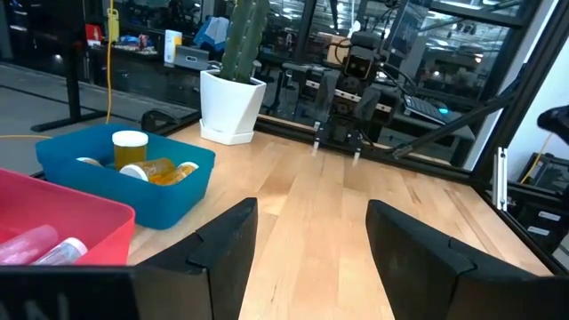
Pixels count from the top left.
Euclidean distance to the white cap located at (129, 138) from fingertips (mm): 396
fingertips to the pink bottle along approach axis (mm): 116
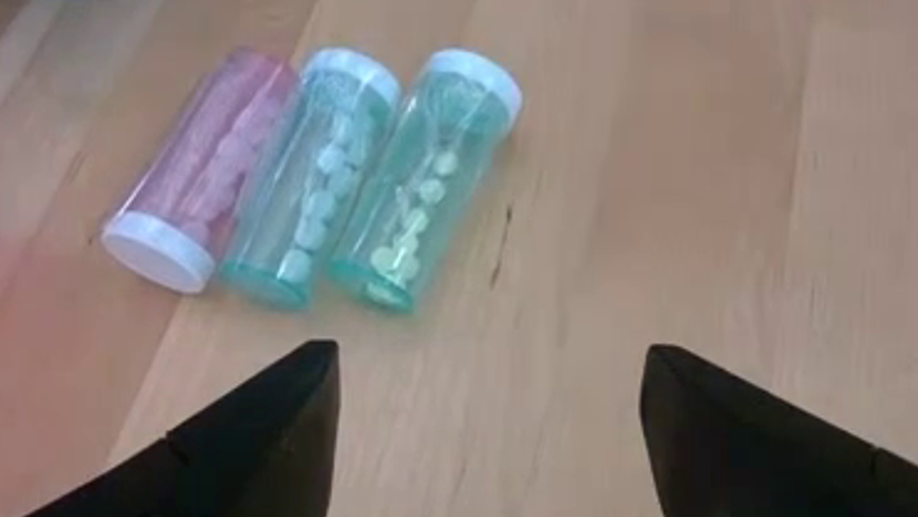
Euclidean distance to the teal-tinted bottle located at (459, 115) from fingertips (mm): 102
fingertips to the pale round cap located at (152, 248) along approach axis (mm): 78
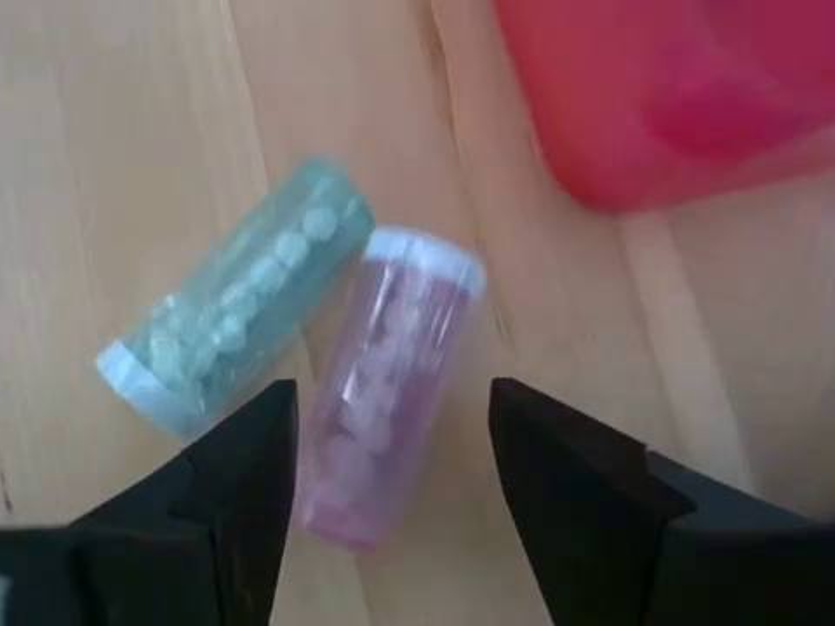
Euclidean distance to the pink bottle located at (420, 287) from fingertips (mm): 25
